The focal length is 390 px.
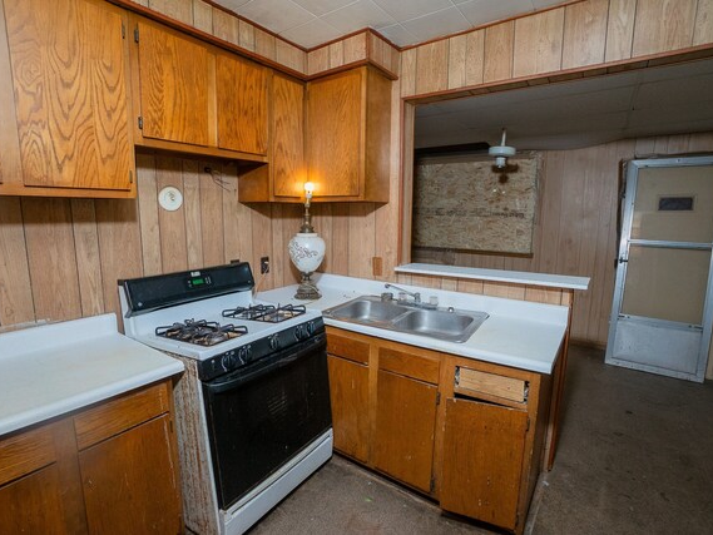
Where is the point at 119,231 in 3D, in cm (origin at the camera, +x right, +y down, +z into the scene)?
(-113, -17, 181)

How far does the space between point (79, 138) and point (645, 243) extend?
4263 mm

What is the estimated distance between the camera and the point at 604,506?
76.0 inches

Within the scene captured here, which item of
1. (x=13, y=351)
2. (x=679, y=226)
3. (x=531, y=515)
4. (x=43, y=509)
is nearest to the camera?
(x=43, y=509)

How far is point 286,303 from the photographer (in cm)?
235

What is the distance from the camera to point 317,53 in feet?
7.54

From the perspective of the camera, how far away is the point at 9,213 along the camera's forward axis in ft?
4.87

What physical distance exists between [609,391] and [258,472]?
9.41ft

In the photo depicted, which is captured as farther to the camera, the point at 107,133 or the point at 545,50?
the point at 545,50

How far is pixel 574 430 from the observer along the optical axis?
2.59 m

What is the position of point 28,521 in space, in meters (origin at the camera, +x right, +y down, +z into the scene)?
(-0.98, 0.76, 1.12)

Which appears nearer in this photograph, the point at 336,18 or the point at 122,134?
the point at 122,134

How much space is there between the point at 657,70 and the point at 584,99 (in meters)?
0.52

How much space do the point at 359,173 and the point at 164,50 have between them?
1096 mm

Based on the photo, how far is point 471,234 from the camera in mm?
4591

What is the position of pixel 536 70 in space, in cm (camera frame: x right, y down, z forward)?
(91, -99, 197)

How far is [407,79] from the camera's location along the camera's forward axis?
2353mm

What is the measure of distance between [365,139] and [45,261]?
1.63 metres

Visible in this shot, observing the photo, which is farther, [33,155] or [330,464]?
[330,464]

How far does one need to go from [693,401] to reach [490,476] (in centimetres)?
246

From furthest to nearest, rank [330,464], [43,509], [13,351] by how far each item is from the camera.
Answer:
[330,464] → [13,351] → [43,509]

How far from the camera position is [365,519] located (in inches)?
71.1

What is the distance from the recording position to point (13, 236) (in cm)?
150
